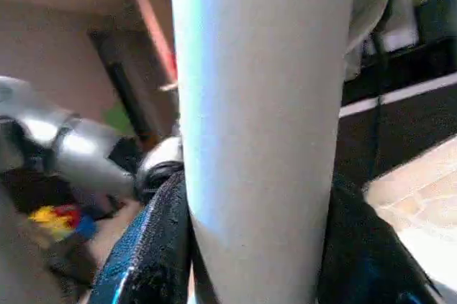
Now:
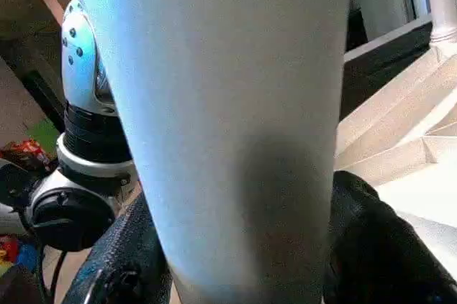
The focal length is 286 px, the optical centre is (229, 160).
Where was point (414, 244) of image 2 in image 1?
on the gripper
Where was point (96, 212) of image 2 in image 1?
hidden
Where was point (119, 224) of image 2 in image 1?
on the gripper
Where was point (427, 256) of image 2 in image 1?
on the gripper
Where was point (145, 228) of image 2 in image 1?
on the gripper
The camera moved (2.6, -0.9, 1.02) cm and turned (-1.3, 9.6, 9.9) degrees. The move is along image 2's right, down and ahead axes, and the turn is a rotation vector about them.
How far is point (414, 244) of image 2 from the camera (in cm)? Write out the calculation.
Same point in image 1: it moves with the camera, so can't triangulate
Estimated depth ~ 6.5 cm
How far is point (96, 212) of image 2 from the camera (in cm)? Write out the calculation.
Same point in image 1: hidden, so can't triangulate
Estimated depth ~ 27.0 cm
